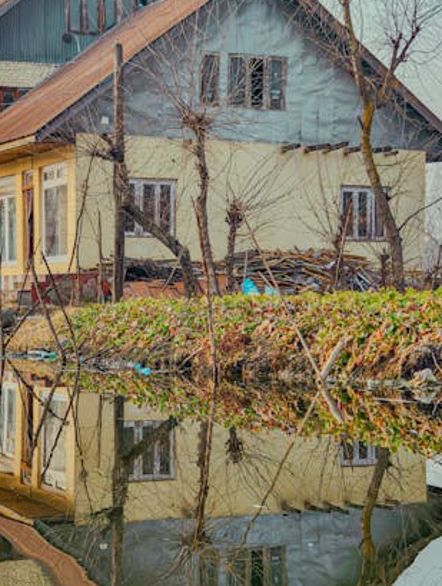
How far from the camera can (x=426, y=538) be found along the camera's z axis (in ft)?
21.6

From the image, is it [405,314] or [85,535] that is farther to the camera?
[405,314]

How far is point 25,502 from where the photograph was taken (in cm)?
796

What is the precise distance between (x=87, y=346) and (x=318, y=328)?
5.61 meters

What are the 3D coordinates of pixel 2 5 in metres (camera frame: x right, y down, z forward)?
(-5.74, -7.55, 33.50)

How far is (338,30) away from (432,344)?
1312cm

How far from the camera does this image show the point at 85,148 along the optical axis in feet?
85.6

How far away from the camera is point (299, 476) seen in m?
8.58

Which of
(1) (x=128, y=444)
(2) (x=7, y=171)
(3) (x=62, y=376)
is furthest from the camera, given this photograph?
(2) (x=7, y=171)

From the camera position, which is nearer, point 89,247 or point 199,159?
point 199,159

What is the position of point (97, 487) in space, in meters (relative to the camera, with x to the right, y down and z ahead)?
(-0.80, 1.26, 8.35)

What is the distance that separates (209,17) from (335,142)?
4.35 m

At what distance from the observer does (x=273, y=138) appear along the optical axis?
2878cm

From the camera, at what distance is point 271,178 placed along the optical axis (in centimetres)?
2862

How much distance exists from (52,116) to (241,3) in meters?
5.26

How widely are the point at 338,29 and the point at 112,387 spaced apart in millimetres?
12462

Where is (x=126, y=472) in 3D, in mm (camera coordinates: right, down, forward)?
(-654, 1237, 8896)

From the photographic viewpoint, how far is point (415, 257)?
30317mm

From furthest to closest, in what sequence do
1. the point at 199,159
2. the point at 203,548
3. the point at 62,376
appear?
the point at 199,159
the point at 62,376
the point at 203,548

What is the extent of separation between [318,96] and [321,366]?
15.5 metres

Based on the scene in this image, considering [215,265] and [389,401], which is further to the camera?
[215,265]

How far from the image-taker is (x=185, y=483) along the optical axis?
831cm

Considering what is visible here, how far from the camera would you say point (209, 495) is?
26.0 ft
